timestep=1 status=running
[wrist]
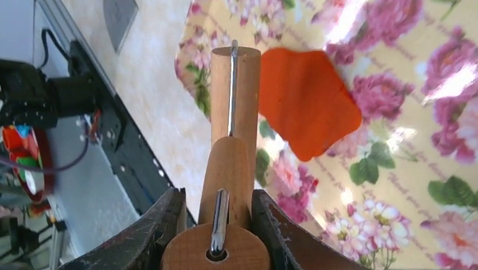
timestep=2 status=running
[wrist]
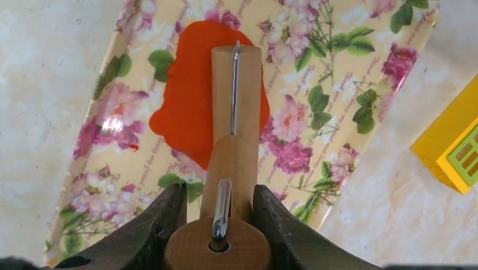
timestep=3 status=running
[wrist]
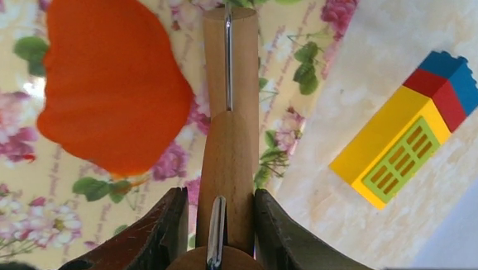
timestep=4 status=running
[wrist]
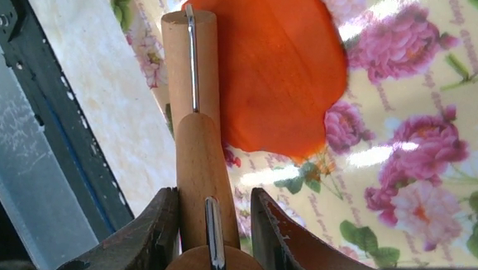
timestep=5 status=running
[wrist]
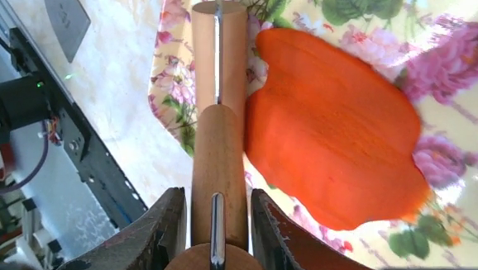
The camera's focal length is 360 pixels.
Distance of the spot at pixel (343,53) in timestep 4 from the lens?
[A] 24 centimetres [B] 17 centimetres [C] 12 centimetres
B
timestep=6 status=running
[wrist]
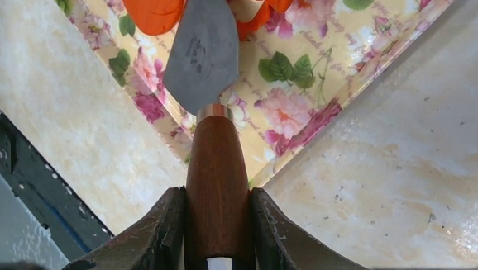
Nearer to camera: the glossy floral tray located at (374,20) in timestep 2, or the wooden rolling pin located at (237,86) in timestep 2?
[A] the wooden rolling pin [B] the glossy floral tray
A
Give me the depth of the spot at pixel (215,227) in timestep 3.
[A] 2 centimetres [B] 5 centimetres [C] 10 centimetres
C
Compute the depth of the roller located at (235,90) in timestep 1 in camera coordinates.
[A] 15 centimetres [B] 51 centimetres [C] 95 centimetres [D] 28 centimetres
A
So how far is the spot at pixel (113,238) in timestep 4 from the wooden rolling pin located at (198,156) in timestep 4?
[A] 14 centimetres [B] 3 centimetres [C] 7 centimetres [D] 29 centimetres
C
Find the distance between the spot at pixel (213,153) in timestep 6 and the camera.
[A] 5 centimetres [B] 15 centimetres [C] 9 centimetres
B
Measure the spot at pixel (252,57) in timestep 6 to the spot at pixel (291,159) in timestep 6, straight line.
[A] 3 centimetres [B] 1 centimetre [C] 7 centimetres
C
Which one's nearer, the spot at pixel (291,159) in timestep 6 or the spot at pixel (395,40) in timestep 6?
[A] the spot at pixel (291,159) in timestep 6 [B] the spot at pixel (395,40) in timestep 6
B
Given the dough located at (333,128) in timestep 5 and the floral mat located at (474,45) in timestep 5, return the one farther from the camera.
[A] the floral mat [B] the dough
B
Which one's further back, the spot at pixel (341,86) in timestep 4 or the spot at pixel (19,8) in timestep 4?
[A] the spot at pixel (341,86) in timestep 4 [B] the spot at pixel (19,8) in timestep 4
B
